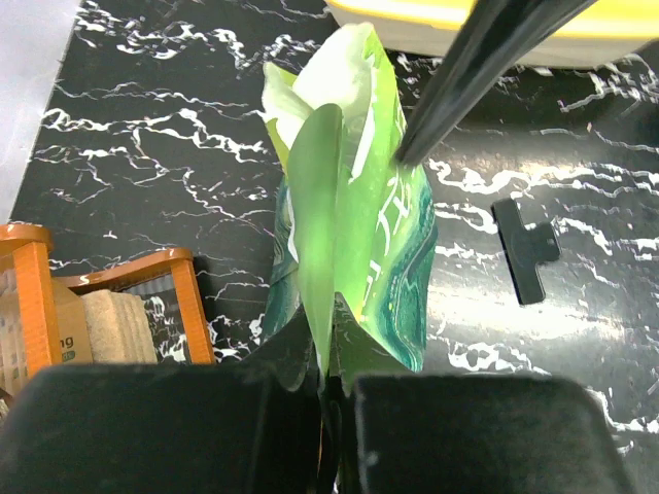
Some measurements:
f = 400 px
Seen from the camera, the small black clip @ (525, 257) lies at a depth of 14 inches.
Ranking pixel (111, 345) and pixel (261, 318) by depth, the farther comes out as pixel (261, 318).
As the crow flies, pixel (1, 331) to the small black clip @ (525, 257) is 18 inches.
